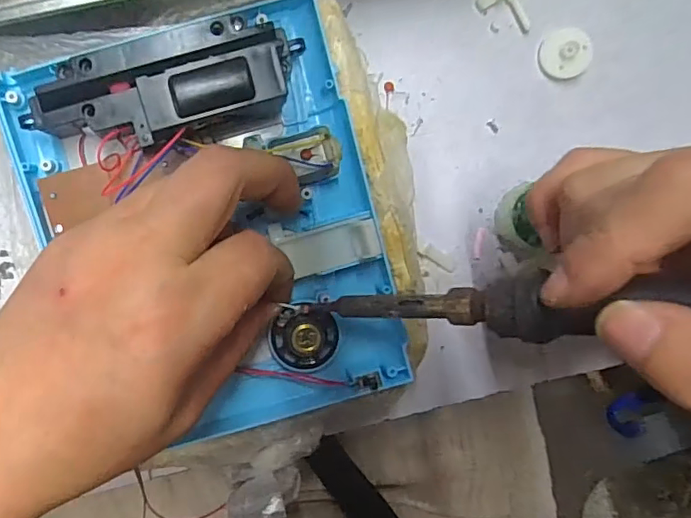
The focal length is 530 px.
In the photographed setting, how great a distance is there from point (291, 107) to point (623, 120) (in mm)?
170

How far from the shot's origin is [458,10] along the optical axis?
10.49 inches

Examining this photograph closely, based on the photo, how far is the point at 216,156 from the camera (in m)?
0.165

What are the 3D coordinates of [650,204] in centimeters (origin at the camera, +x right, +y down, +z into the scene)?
(7.3, -1.3, 14.7)

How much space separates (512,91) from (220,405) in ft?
0.664

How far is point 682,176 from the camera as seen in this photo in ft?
0.472

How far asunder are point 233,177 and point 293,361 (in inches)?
3.74

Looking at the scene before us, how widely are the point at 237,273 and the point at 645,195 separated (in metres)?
0.110

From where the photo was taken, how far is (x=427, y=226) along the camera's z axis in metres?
0.272

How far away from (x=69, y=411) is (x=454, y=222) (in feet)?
0.648

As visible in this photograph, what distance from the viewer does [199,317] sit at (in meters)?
0.151

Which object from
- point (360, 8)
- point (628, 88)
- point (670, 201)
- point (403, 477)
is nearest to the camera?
point (670, 201)

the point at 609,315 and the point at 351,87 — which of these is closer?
the point at 609,315

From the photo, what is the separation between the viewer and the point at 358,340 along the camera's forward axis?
0.234 metres

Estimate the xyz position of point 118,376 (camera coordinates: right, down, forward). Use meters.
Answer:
(-0.065, 0.034, 0.142)

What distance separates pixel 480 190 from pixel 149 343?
0.189 meters

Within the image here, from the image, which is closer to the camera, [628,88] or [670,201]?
[670,201]

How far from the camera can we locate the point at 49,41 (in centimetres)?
19.3

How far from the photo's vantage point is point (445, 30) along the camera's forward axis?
10.50 inches

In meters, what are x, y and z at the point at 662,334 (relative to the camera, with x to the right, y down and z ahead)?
(0.077, 0.019, 0.149)

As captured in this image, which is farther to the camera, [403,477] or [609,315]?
[403,477]

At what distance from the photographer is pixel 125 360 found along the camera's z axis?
14.3cm

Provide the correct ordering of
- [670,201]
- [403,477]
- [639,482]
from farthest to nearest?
[639,482]
[403,477]
[670,201]
